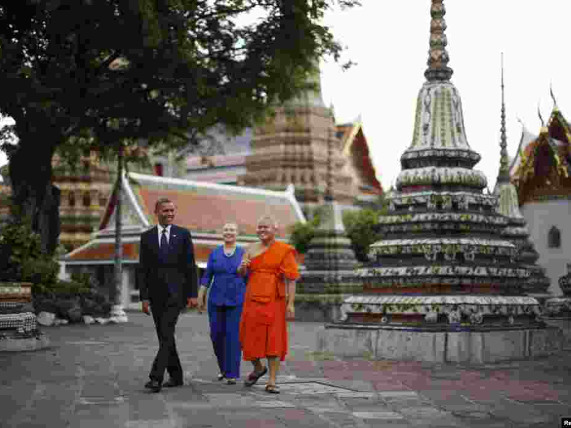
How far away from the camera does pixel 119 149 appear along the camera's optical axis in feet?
65.5

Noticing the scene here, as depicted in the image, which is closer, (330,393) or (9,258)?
(330,393)

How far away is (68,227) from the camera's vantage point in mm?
47443

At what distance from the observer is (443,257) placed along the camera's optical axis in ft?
41.0

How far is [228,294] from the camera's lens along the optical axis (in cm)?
928

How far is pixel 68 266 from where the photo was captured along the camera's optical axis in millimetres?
37842

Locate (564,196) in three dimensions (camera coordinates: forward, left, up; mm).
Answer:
(28110, -8348, 520)

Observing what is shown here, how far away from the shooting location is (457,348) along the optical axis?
37.3 ft

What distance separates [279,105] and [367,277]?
8075 mm

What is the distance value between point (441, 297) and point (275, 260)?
162 inches

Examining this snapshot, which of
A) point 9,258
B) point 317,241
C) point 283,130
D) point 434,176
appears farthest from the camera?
point 283,130

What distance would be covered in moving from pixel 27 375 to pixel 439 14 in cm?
763

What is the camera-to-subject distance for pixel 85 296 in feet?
73.6

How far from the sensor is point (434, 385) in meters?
8.99

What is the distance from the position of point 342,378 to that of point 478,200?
452 cm

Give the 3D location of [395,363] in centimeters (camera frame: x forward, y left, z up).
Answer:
(1140, -134, -181)

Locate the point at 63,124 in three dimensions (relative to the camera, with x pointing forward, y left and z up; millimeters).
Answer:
(16707, 3966, 1609)

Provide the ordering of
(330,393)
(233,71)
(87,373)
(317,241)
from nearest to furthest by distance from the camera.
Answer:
(330,393) → (87,373) → (233,71) → (317,241)

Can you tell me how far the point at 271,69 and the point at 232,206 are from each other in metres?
23.1

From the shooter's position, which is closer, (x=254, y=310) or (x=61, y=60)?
(x=254, y=310)

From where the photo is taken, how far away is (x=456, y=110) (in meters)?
13.3

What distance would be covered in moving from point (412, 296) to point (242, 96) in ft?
24.7

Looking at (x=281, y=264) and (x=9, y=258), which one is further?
(x=9, y=258)
